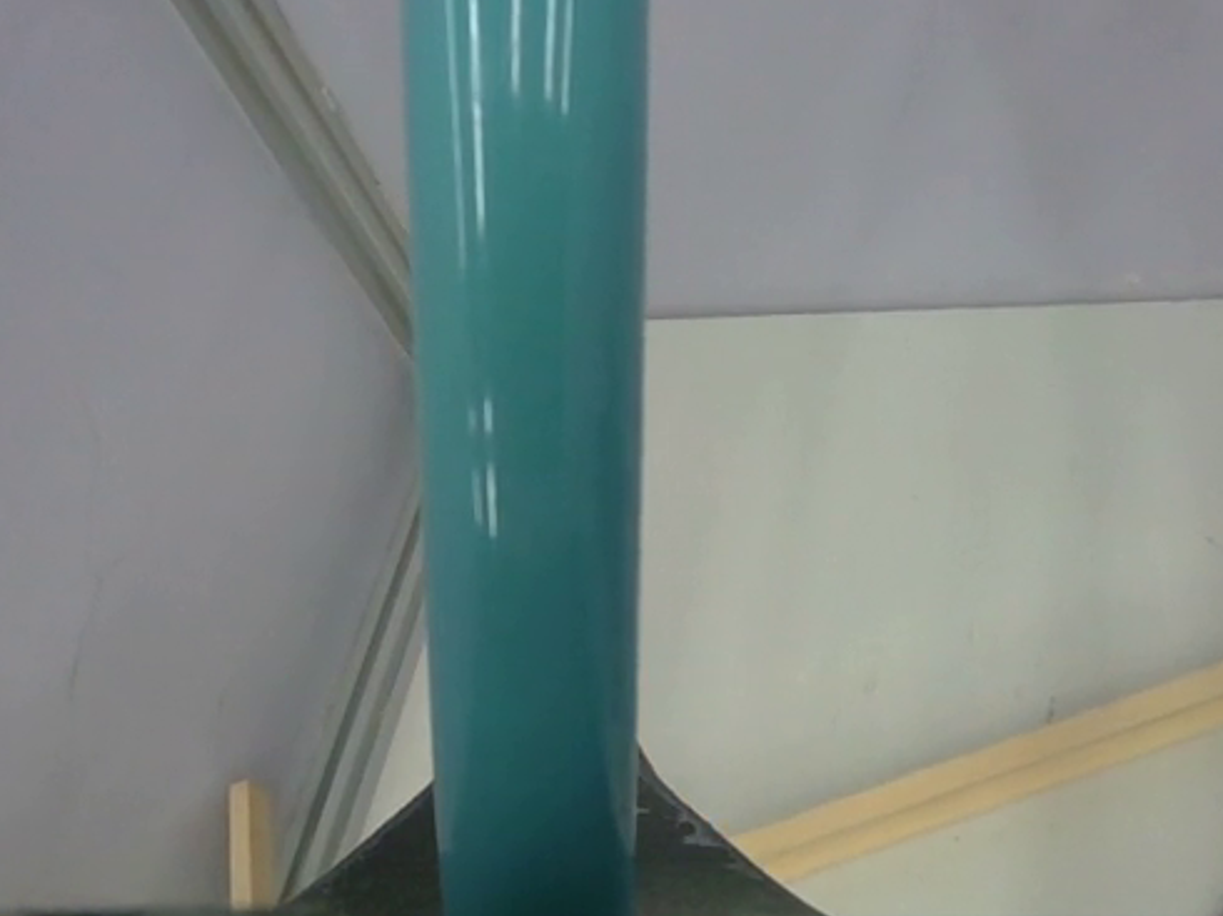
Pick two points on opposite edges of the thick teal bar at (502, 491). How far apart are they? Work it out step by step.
Actual span ≈ 1.2 cm
Edges: (425, 491), (637, 491)
Apparent span = 637 - 425 = 212 px
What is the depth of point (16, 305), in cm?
45.0
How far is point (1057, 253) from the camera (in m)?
0.559
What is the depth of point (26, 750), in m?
0.470
